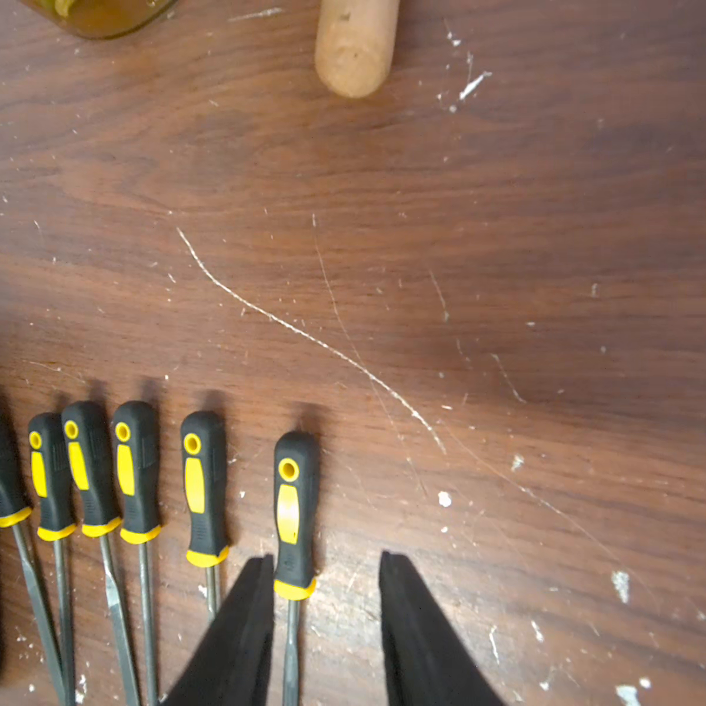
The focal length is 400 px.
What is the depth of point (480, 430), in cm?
14.2
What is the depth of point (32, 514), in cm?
23.0
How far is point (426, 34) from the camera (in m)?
0.142
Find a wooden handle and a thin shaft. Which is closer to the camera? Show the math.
Wooden handle: at (356, 23), depth ≈ 11.7 cm
Thin shaft: at (42, 616), depth ≈ 22.4 cm
Comparison: 11.7 < 22.4
Closer: wooden handle
